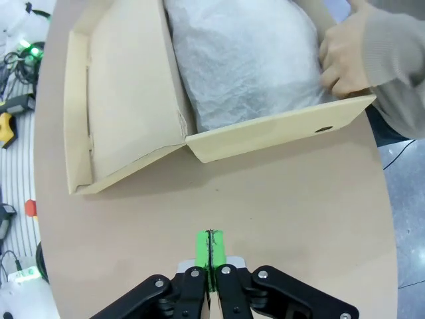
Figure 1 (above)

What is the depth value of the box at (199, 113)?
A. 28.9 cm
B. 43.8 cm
A
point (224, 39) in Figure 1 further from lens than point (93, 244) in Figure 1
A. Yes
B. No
B
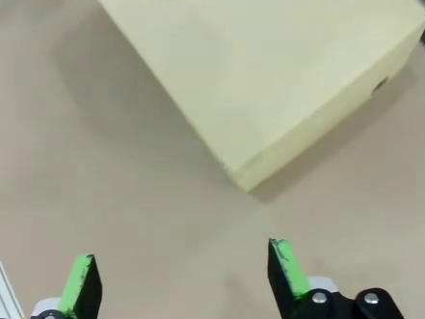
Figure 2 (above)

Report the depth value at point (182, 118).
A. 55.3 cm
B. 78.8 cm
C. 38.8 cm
C
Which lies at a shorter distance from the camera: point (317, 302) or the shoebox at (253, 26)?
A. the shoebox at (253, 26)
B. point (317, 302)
B
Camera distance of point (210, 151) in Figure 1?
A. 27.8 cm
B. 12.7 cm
A
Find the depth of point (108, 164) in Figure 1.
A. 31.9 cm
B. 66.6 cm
A
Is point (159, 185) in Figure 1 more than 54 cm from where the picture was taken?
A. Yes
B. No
B
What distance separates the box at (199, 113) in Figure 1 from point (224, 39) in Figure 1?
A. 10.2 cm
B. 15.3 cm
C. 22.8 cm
A
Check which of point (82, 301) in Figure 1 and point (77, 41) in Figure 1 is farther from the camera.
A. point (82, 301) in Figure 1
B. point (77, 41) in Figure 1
B
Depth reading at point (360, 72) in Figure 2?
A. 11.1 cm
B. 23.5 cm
B
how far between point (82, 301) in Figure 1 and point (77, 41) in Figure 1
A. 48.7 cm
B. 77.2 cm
A
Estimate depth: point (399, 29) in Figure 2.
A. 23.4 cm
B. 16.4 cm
A
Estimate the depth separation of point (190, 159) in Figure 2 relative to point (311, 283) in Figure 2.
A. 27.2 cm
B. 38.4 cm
A
